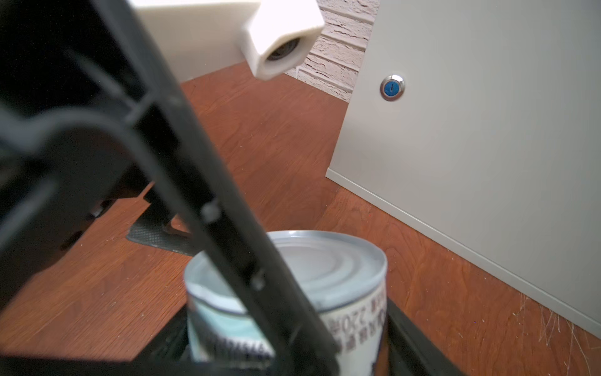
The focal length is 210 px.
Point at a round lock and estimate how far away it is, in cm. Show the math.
Location: (393, 84)
Edge pixels: (387, 76), (397, 97)
Size in the image = √((397 − 387)² + (97 − 76)²) = 23 px
True size ≈ 2.5 cm
Distance from the camera = focal length × true size ÷ size in the image = 210 × 2.5 ÷ 23 = 22.8 cm
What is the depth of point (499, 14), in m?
0.164
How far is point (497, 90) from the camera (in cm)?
18.8
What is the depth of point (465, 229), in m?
0.283
